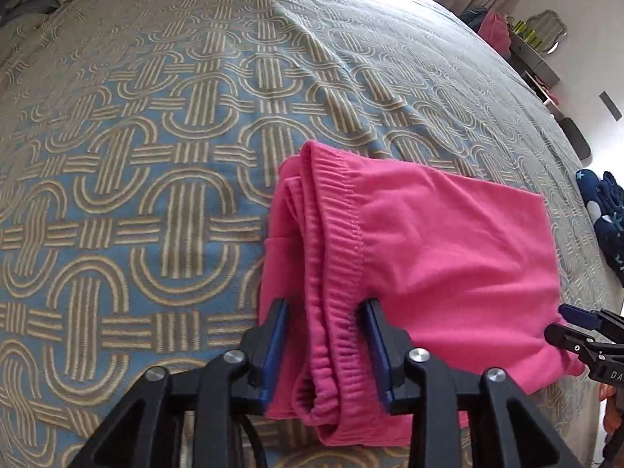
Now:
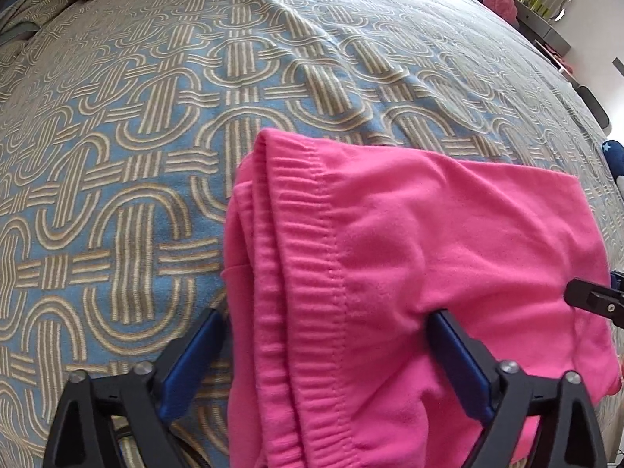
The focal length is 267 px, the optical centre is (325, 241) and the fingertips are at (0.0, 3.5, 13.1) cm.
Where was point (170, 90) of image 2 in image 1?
[211, 92]
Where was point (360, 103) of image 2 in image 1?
[368, 125]
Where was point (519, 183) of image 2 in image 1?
[491, 197]
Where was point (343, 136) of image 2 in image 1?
[354, 150]
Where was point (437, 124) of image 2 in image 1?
[426, 147]
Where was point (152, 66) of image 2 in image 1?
[190, 66]
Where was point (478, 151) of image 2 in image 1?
[457, 171]
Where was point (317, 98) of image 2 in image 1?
[334, 117]
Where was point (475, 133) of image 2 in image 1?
[456, 157]
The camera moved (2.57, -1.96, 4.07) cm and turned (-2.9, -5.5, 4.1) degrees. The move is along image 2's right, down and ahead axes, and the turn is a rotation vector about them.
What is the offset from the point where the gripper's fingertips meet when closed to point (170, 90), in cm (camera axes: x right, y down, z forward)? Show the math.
Same point in image 1: (211, 92)
Lens distortion: too large to triangulate
Depth by eye ≈ 14.9 cm
Right of the camera ≈ -11.5 cm
Down from the camera ≈ -11.2 cm
Offset = (right, down, depth) − fingertips = (-11.5, -11.2, 14.9) − (0.0, 3.5, 13.1) = (-11.5, -14.7, 1.8) cm
Is that point where the fingertips would close? no
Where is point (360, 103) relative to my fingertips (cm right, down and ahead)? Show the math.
Same point in image 1: (368, 125)
Lens distortion: noticeable, but triangulation still works here
Corrected for the turn = (368, 125) rotated by (2.9, 5.5, -4.1) degrees = (387, 102)
Disparity in x = 387 − 360 = 27 px
Pixels from centre = 387 − 325 = 62 px
Depth = (focal length × move right − pixels from centre × move ahead) / disparity = (267 × 2.57 − 62 × 4.07) / 27 = (686.19 − 252.34) / 27 = 433.85 / 27 = 16.1 cm
Right of the camera ≈ 2.4 cm
Down from the camera ≈ -9.3 cm
Offset = (right, down, depth) − fingertips = (2.4, -9.3, 16.1) − (0.0, 3.5, 13.1) = (2.4, -12.8, 3.0) cm
Is that point where the fingertips would close? no
